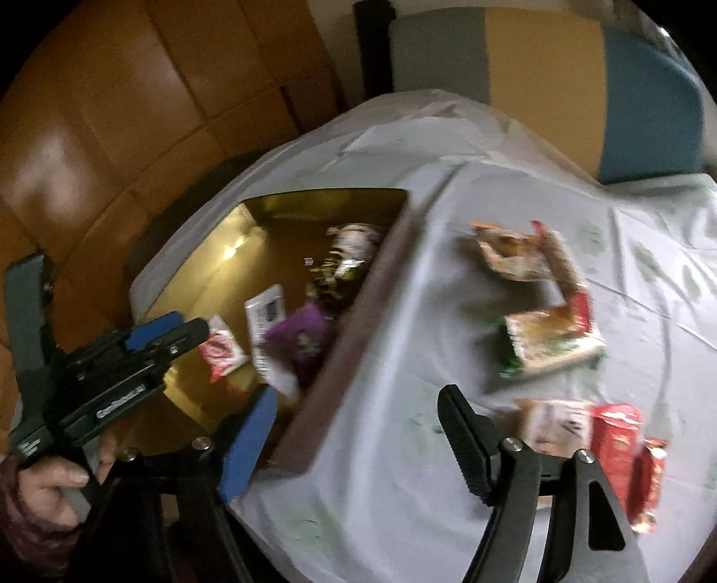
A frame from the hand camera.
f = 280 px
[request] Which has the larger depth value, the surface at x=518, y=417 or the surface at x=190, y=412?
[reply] surface at x=190, y=412
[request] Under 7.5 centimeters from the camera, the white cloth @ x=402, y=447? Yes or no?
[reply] No.
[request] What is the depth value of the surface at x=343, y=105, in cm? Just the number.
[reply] 117.9
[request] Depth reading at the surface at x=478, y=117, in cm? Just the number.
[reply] 57.6
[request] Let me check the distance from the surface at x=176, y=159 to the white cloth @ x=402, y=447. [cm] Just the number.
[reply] 108.1
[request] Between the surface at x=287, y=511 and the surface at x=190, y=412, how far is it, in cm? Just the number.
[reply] 14.9
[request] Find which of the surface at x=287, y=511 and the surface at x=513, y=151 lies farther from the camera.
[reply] surface at x=513, y=151
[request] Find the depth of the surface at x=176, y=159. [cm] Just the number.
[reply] 72.0
